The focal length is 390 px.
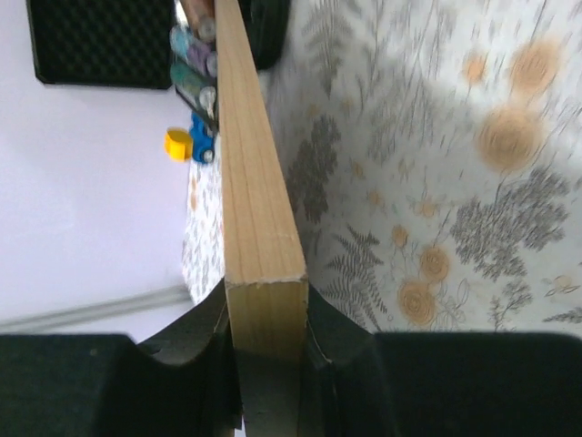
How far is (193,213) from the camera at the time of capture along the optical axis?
837mm

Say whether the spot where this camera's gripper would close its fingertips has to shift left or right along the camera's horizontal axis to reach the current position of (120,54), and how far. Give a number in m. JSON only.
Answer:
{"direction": "left", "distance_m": 0.263}

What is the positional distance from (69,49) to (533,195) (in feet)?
2.06

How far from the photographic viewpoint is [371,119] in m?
0.35

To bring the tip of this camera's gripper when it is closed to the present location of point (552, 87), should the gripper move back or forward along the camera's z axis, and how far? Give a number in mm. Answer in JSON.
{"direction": "forward", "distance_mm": 79}

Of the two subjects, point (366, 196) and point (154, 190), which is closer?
point (366, 196)

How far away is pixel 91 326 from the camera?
2.803ft

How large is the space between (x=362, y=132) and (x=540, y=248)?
0.590ft

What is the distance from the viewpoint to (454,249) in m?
0.29

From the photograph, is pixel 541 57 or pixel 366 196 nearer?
pixel 541 57

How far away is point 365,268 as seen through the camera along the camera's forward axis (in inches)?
15.00

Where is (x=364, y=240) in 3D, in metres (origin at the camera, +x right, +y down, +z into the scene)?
(0.070, 0.022, 0.379)

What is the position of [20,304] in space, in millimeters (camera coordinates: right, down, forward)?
(-570, 181, 790)

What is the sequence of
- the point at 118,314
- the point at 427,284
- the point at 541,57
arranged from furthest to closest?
1. the point at 118,314
2. the point at 427,284
3. the point at 541,57

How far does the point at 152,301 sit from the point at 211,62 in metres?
0.64

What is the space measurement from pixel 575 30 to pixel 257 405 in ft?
0.82

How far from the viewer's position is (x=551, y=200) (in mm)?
235

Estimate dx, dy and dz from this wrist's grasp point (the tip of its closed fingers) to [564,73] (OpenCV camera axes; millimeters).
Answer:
(161, -101, 74)

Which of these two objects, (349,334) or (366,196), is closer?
(349,334)

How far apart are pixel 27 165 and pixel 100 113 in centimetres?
15.6

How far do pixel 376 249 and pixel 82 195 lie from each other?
0.62 metres

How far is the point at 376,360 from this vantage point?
0.110ft

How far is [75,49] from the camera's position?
573 mm

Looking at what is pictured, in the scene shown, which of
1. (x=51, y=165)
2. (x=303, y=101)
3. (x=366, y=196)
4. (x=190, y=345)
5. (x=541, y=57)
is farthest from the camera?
(x=51, y=165)

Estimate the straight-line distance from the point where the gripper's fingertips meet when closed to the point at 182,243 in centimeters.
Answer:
81.3

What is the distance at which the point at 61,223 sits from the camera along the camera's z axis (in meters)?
0.75

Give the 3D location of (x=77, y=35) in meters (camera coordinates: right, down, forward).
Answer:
(-0.317, -0.273, 0.566)
